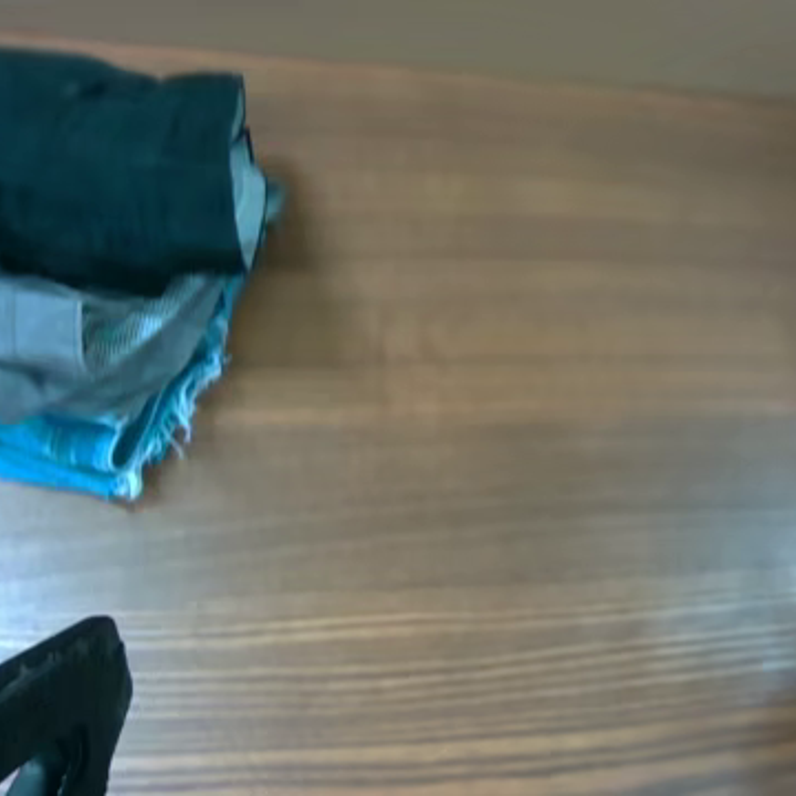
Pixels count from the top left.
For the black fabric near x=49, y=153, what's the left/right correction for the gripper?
Left: 228 millimeters
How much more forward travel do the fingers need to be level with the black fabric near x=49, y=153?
Approx. 322 millimeters
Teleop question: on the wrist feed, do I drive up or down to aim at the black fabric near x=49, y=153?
Up
